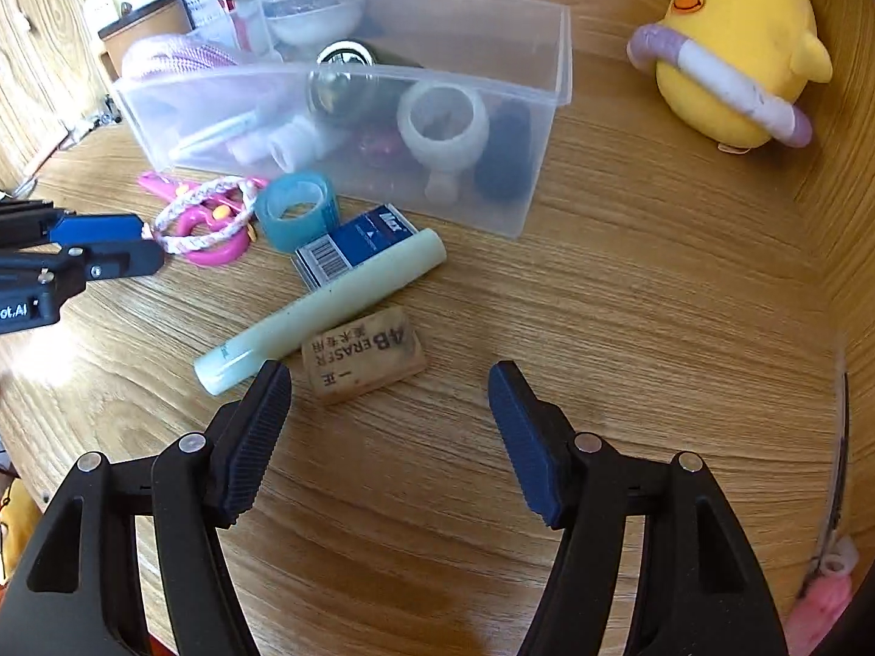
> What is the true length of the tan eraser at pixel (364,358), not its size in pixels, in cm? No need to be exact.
4 centimeters
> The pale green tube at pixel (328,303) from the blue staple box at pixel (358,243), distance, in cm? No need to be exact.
4 centimeters
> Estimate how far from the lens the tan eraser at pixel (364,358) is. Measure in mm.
123 millimeters
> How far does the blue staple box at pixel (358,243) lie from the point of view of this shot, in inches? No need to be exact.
6 inches
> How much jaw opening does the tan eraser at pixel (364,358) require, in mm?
25 millimeters
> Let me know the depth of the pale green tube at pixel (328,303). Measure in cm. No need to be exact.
13 centimeters
